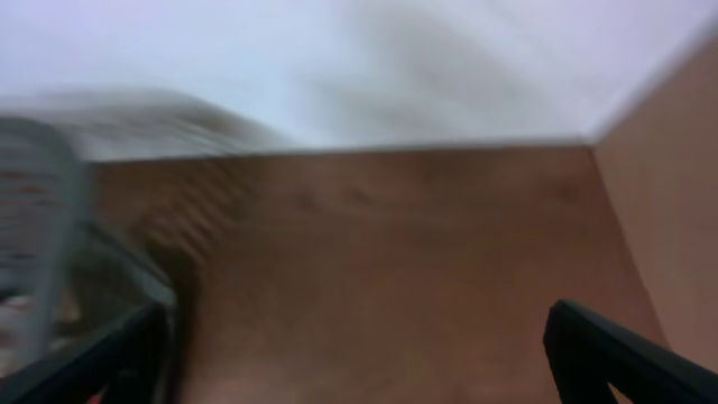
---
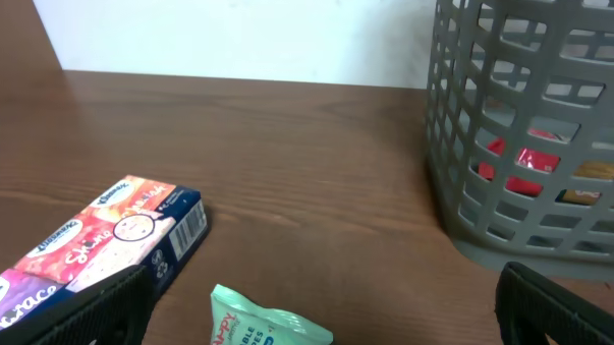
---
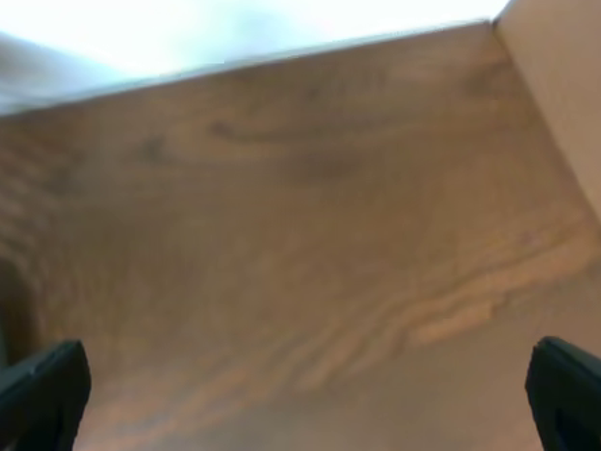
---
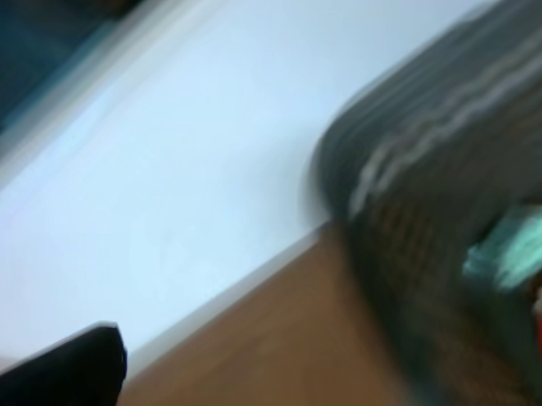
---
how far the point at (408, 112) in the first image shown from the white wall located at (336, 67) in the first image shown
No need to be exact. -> Straight line: 13 cm.
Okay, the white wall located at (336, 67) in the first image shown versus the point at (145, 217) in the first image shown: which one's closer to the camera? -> Pretty sure it's the white wall located at (336, 67) in the first image shown.
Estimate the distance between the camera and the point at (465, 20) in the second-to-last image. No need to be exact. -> It's 55 cm away.
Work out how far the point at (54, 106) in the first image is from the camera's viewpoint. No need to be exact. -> Its depth is about 44 cm.
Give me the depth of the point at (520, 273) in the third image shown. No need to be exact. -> The camera is 47 cm from the point at (520, 273) in the third image shown.
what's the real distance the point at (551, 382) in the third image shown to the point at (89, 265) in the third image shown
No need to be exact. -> They're about 41 cm apart.
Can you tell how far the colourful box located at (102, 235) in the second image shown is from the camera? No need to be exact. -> It's roughly 23 cm from the lens.
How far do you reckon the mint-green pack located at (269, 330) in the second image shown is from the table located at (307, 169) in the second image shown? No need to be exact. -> It comes to 21 cm.
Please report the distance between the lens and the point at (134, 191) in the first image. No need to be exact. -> Roughly 53 cm.
